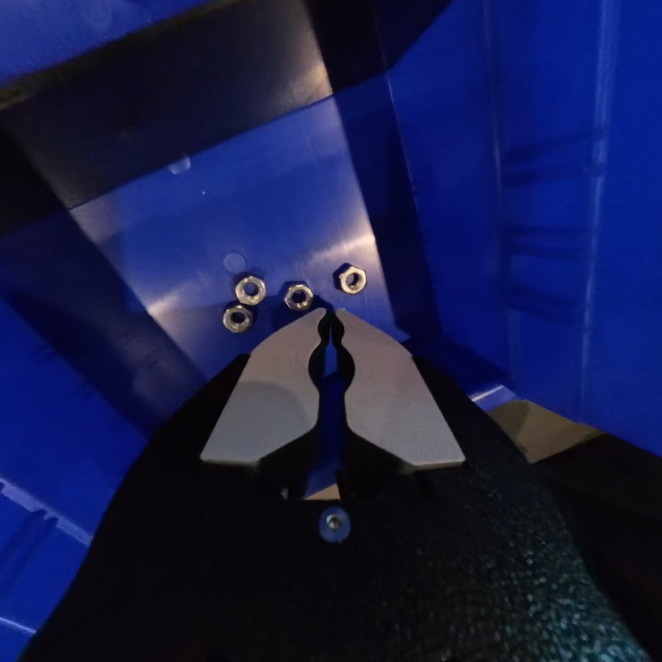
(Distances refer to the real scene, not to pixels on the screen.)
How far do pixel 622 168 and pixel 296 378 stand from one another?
0.317ft

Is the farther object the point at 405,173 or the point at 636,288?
the point at 405,173

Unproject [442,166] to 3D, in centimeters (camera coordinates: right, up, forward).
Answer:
(4.4, 6.5, 10.9)

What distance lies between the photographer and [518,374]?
0.411ft

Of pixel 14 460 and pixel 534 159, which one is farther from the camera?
pixel 14 460

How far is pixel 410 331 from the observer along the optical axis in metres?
0.163

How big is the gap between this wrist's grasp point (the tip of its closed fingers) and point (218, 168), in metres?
0.080

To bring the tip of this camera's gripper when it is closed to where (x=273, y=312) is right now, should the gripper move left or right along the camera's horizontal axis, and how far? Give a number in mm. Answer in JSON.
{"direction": "left", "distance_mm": 29}

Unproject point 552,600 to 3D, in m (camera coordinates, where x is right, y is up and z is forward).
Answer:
(0.033, -0.040, 0.042)

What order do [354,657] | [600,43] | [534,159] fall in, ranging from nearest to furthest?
[354,657], [600,43], [534,159]

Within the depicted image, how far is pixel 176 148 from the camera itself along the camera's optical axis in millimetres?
107

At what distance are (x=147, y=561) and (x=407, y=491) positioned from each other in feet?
0.156

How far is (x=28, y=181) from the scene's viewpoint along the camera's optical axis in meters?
0.102

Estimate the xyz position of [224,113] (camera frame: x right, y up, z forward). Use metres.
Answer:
(-0.041, 0.084, 0.107)

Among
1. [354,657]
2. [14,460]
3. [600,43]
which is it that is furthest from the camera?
[14,460]

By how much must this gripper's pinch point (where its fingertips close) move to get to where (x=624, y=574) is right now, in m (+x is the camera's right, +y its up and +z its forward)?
(0.202, -0.176, 0.047)

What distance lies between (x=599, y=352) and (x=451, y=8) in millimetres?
112

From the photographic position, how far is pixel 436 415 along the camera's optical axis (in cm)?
7.5

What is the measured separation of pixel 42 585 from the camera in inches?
3.78

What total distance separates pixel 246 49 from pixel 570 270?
5.28 inches

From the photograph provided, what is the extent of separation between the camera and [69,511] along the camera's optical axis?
109 mm

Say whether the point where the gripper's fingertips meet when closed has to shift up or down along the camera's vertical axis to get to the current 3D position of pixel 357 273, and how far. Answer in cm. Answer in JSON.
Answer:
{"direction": "up", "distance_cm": 2.0}

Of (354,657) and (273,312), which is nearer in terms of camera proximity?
(354,657)

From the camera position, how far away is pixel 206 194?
0.116 meters

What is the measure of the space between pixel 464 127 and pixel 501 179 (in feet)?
0.073

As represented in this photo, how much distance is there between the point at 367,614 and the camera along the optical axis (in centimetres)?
4.0

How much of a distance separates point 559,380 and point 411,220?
0.094 meters
